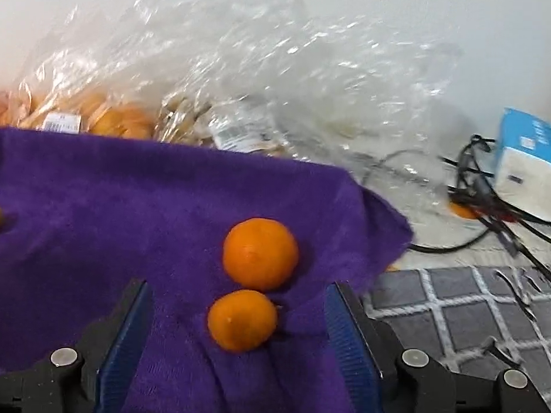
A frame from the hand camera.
* **gripper opening for the smaller orange at (243, 318):** 3.4 cm
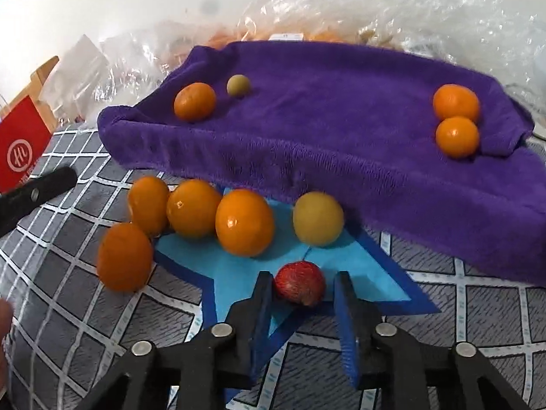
* **gripper opening for the yellow-green fruit at (318, 215):** 2.5 cm
